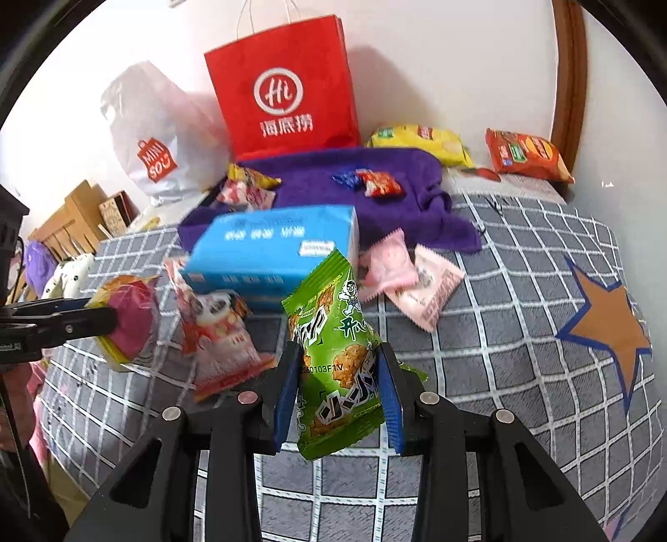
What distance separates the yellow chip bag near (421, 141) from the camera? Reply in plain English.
Looks like 37 cm.
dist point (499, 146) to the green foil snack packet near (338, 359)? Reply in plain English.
Around 49 cm.
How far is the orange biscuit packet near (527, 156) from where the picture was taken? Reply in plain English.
The camera is 34 cm from the orange biscuit packet near (527, 156).
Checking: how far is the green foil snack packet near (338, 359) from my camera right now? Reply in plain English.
10 cm.
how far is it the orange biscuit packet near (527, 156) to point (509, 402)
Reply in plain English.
Close to 44 cm.
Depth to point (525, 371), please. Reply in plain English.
16 cm or so.
